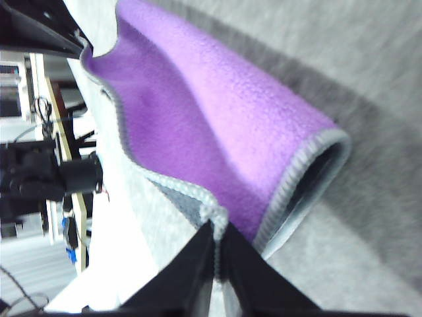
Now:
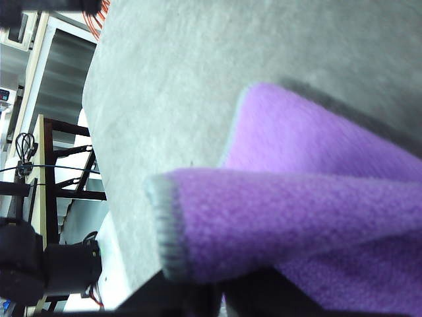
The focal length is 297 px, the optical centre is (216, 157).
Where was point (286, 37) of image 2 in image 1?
out of view
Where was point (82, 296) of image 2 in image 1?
[96, 192]
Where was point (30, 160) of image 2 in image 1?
[49, 119]
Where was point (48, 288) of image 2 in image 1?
[67, 190]
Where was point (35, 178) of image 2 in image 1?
[57, 133]
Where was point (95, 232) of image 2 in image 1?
[95, 150]
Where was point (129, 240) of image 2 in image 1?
[109, 142]
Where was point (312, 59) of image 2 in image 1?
out of view
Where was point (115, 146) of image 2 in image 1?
[88, 80]
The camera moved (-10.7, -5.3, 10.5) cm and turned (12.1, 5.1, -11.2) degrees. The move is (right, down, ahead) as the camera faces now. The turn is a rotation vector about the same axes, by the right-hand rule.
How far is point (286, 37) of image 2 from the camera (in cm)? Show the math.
Same point in image 1: out of view, so can't triangulate
Depth: about 18.7 cm
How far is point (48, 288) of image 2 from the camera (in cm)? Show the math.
Same point in image 1: (67, 190)
Lens distortion: small
With the camera's turn undone = (67, 190) rotated by (-12.1, -5.1, 11.2) degrees = (15, 223)
Disparity in y = 223 - 288 = -65 px
Pixels from centre = 223 - 157 = 66 px
Depth = (focal length * move down - pixels from centre * move ahead) / disparity = (297 * (-5.3) - 66 * 10.5) / (-65) = (-1574.1 - 693) / (-65) = -2267.1 / (-65) = 34.9 cm
